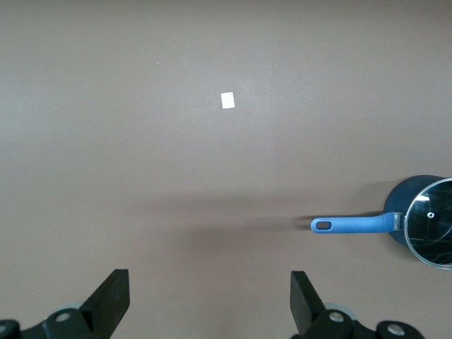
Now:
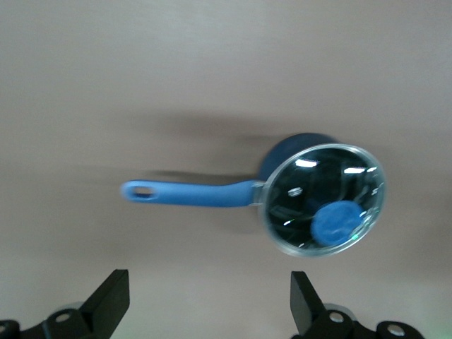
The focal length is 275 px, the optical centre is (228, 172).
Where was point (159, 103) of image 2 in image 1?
[311, 167]
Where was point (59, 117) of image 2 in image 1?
[244, 185]
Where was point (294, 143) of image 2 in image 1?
[414, 182]
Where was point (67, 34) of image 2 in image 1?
[253, 132]
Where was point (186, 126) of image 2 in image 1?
[329, 181]
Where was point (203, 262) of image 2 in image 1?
[347, 290]
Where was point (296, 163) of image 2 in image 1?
[426, 194]
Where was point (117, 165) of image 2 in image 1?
[281, 215]
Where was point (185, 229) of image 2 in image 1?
[332, 262]
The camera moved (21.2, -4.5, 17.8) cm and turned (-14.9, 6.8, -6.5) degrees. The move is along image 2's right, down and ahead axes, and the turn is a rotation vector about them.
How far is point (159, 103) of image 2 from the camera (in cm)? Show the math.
In image 1: (311, 167)
Lens distortion: small
With the camera's turn undone = (311, 167) rotated by (14.9, -6.8, 6.5) degrees = (283, 103)
Disparity in x = 283 - 159 = 124 px
Pixels from centre = 283 - 228 = 55 px
Depth = (focal length × move right - pixels from centre × move ahead) / disparity = (275 × 21.2 - 55 × 17.8) / 124 = (5830 - 979) / 124 = 4851 / 124 = 39.1 cm
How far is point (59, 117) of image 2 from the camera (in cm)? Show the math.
In image 1: (244, 185)
Lens distortion: small
With the camera's turn undone = (244, 185) rotated by (14.9, -6.8, 6.5) degrees = (214, 113)
Disparity in x = 214 - 59 = 155 px
Pixels from centre = 214 - 228 = -14 px
Depth = (focal length × move right - pixels from centre × move ahead) / disparity = (275 × 21.2 - (-14) × 17.8) / 155 = (5830 - (-249.2)) / 155 = 6079.2 / 155 = 39.2 cm
